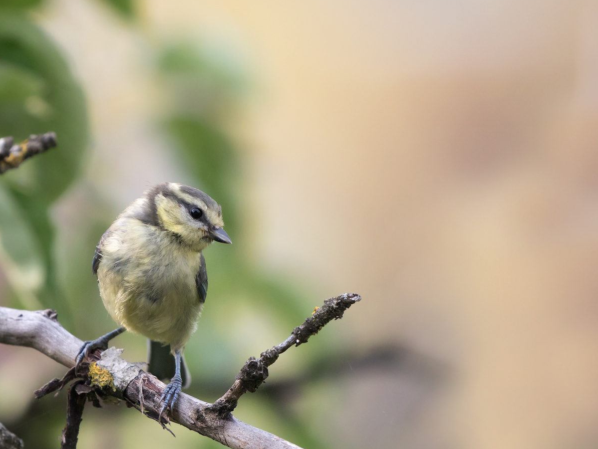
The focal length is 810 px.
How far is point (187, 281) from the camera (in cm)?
32.7
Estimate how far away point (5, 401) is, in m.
0.500
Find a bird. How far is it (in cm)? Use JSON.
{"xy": [159, 275], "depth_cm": 31.9}
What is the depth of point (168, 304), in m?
0.322
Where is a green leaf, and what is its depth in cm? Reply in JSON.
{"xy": [11, 90], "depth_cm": 35.3}
